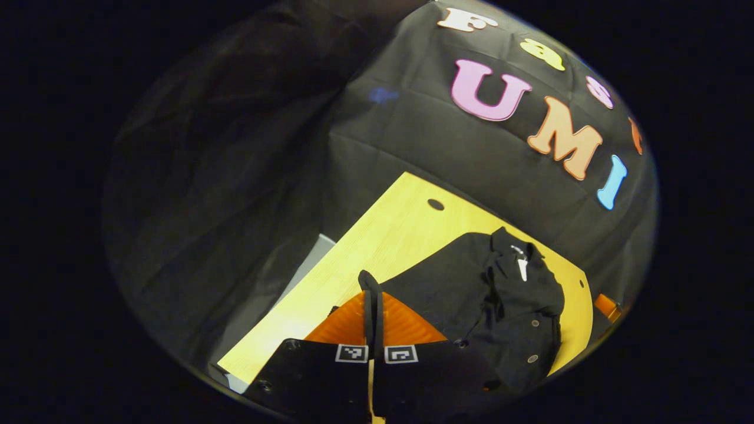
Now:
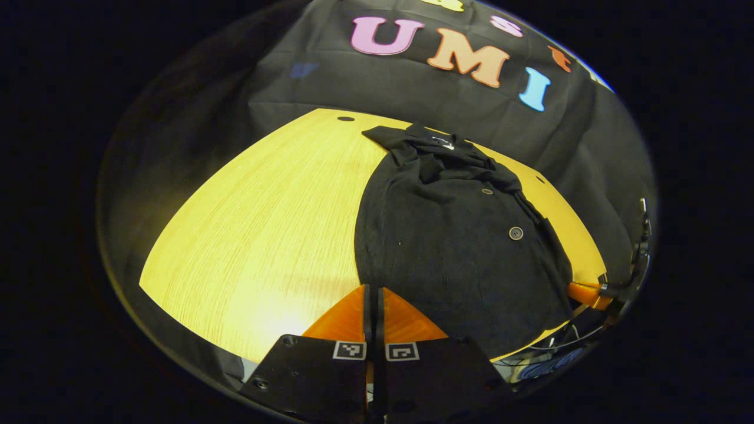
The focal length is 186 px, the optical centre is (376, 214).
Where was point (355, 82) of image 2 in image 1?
[449, 146]
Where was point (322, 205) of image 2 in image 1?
hidden
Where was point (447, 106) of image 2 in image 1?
[530, 196]
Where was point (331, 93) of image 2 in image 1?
[421, 152]
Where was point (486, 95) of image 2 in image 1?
[569, 189]
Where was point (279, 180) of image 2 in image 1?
hidden
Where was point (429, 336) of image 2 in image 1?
on the gripper
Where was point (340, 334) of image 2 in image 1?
on the gripper
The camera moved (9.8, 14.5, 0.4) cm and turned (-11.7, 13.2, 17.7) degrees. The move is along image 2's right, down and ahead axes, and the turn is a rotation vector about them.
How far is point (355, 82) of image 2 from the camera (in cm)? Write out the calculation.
Same point in image 1: (449, 146)
Lens distortion: too large to triangulate
Depth by eye ~ 55.0 cm
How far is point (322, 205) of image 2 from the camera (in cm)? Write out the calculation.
Same point in image 1: hidden, so can't triangulate
Depth by eye ~ 18.8 cm
